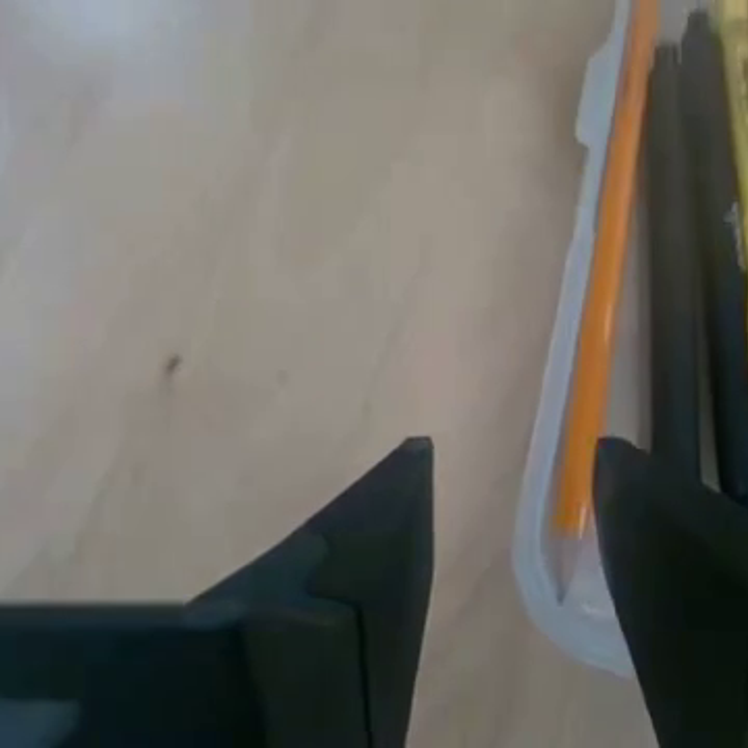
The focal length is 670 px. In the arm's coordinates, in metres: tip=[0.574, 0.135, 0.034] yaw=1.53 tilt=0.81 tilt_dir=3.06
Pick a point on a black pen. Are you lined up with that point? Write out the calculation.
Black pen: pixel (742, 456)
Going straight down, the gripper lands at: (500, 506)
Gap right in the image ≈ 0.045 m
Gap up in the image ≈ 0.009 m
Image right, in the arm's axes = (cos(yaw), sin(yaw)) = (cos(1.53), sin(1.53)) = (0.041, 0.999)
Image up, in the arm's axes = (-sin(yaw), cos(yaw)) = (-0.999, 0.041)
Move = gap right * image right + gap up * image up = 0.045 * (0.041, 0.999) + 0.009 * (-0.999, 0.041) = (-0.007, 0.045) m
Target = tip + move = (0.574, 0.135) + (-0.007, 0.045) = (0.567, 0.180) m
Length of the move = sqrt((-0.007)^2 + 0.045^2) = 0.046 m
Lined up (within 0.02 m)? 0.046 >= 0.02, so no
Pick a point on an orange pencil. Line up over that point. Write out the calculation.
Orange pencil: pixel (589, 383)
Going straight down, the gripper lands at: (500, 506)
Gap right in the image ≈ 0.017 m
Gap up in the image ≈ 0.023 m
Image right, in the arm's axes = (cos(yaw), sin(yaw)) = (cos(1.53), sin(1.53)) = (0.041, 0.999)
Image up, in the arm's axes = (-sin(yaw), cos(yaw)) = (-0.999, 0.041)
Move = gap right * image right + gap up * image up = 0.017 * (0.041, 0.999) + 0.023 * (-0.999, 0.041) = (-0.022, 0.018) m
Target = tip + move = (0.574, 0.135) + (-0.022, 0.018) = (0.552, 0.153) m
Length of the move = sqrt((-0.022)^2 + 0.018^2) = 0.028 m
Already lined up (within 0.02 m)? 0.028 >= 0.02, so no
